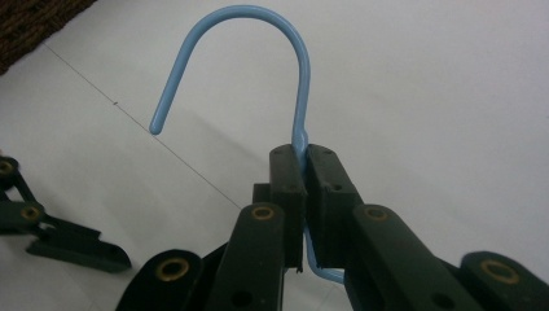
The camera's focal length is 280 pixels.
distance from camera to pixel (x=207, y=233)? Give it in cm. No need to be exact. 17 cm.
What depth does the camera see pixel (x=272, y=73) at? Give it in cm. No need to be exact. 21 cm.
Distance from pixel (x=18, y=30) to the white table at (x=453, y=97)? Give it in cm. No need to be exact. 32 cm.
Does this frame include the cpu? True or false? False.
